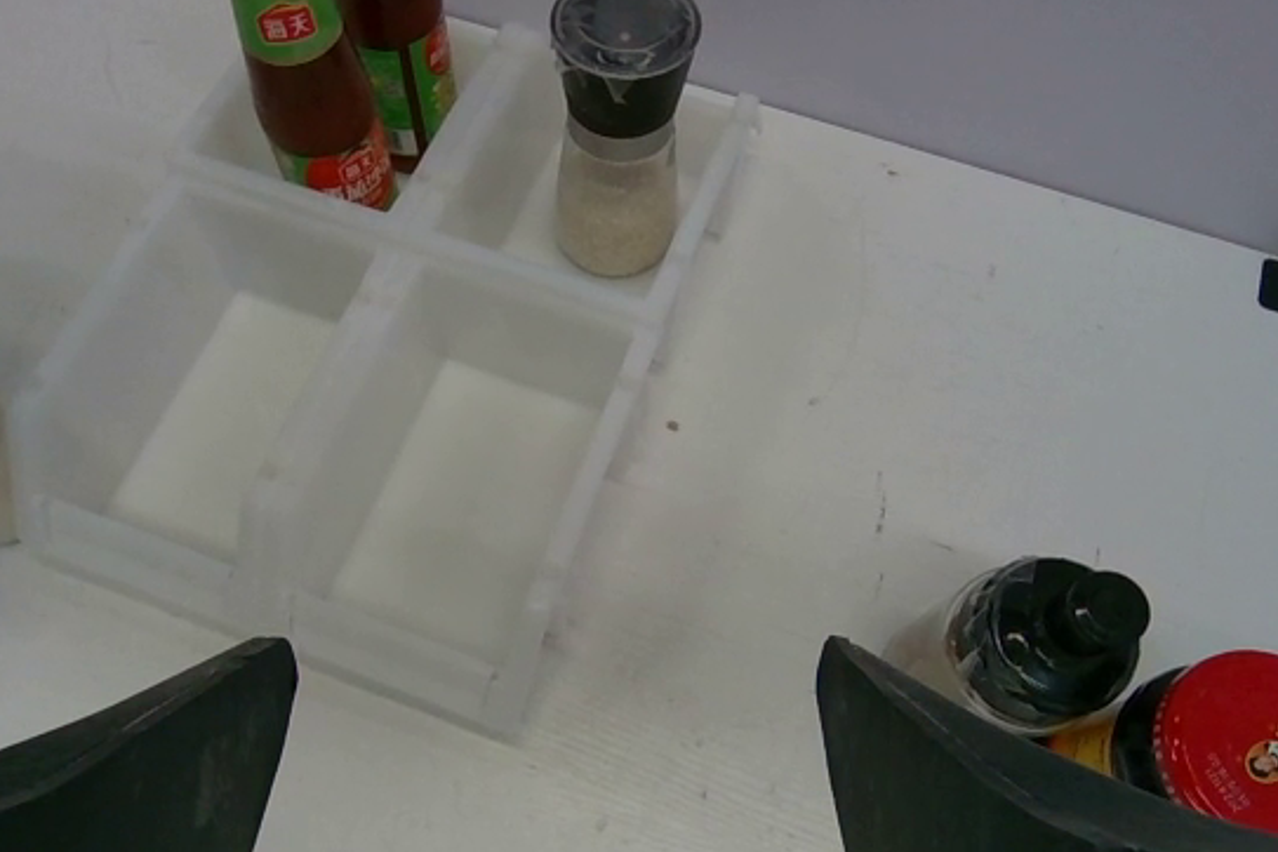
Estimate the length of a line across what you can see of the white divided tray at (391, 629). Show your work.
Real span ≈ 24.0 cm
Edge pixels: (130, 238), (627, 427)
Apparent span = sqrt((627 - 130)^2 + (427 - 238)^2) = 532 px
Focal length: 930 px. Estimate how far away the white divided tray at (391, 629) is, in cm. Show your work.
Depth = focal length * real span / apparent span = 930 * 24.0 / 532 = 42.0 cm
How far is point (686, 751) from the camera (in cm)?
41.4
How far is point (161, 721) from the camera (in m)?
0.106
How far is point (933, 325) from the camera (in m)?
0.488
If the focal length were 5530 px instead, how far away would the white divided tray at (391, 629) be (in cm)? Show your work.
Depth = focal length * real span / apparent span = 5530 * 24.0 / 532 = 249.5 cm
